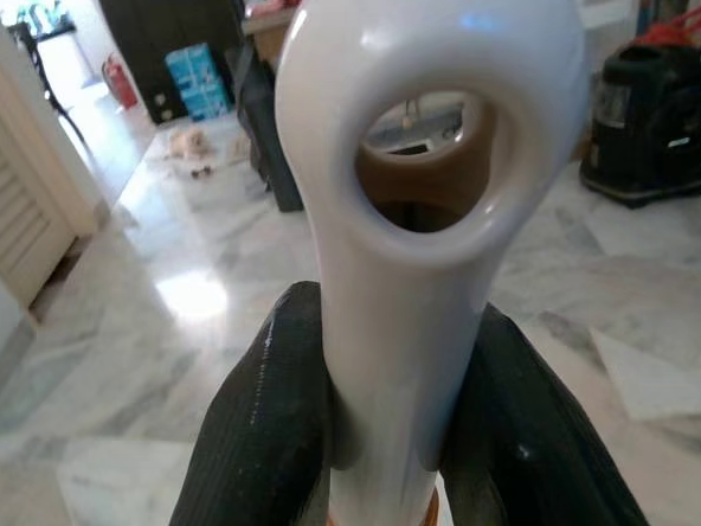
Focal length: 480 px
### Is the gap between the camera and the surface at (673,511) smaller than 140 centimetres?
Yep

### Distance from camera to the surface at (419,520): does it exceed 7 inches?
Nope

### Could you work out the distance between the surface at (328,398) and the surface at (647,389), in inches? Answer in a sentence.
In the real scene, the surface at (328,398) and the surface at (647,389) are separated by 41.0 inches, point to point.

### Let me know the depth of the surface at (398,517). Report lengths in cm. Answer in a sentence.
Looking through the camera, the surface at (398,517) is about 9.0 centimetres away.

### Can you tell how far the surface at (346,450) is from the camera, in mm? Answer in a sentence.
The camera sees the surface at (346,450) at a depth of 73 millimetres.

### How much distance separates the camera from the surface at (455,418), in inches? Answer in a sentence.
In camera coordinates, the surface at (455,418) has a depth of 2.9 inches.

